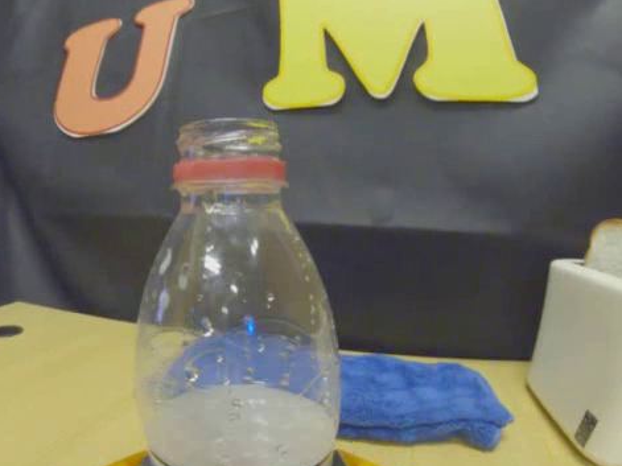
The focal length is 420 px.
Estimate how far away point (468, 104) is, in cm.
39.7
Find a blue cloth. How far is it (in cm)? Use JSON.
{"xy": [414, 401], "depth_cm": 36.2}
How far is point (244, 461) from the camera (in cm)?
9.9
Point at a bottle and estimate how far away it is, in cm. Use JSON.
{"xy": [238, 355], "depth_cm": 10.0}
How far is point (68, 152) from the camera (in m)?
0.729
